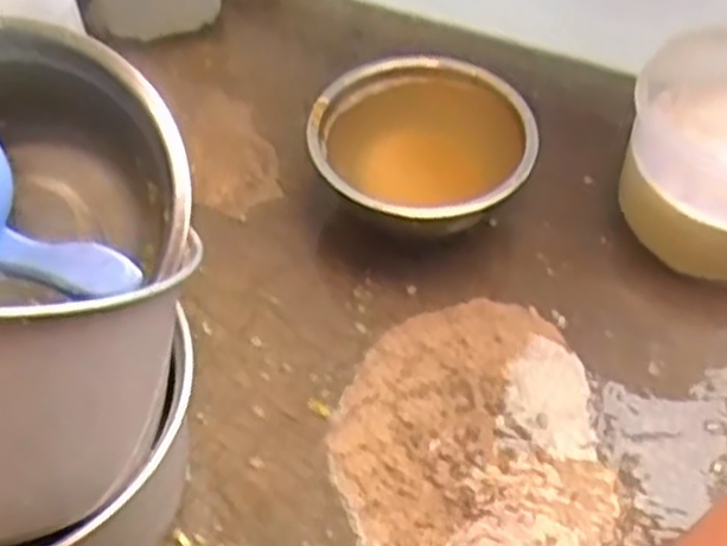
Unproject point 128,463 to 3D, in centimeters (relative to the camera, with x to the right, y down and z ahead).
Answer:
(-11.8, 9.6, 47.0)

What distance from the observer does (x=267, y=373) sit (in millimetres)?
649

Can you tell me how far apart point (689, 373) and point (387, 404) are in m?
0.227

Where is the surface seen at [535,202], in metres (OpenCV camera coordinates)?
(0.135, -0.055, 0.716)

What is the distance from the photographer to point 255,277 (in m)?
0.695

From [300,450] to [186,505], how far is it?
0.263ft

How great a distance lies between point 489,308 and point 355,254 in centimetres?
11.2

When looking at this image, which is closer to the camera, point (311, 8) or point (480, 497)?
point (480, 497)

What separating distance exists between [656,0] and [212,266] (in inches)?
15.97

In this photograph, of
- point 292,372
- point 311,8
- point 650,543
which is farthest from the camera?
point 311,8

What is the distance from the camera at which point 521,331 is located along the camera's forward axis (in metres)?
0.665

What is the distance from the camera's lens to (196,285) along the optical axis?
27.39 inches

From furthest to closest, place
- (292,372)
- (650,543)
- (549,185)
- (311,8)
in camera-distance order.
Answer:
(311,8) → (549,185) → (292,372) → (650,543)

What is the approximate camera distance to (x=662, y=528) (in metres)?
0.578

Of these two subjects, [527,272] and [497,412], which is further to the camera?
[527,272]

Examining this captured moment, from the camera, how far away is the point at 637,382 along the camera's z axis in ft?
2.157

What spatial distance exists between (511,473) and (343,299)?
178mm

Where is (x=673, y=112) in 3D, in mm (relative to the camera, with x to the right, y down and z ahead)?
(241, -125, 708)

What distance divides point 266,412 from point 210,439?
0.136 feet

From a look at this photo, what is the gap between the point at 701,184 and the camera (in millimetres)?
635

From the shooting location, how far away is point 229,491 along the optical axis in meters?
0.597

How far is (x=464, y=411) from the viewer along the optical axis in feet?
2.075

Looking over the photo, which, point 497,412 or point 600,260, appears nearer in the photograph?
point 497,412
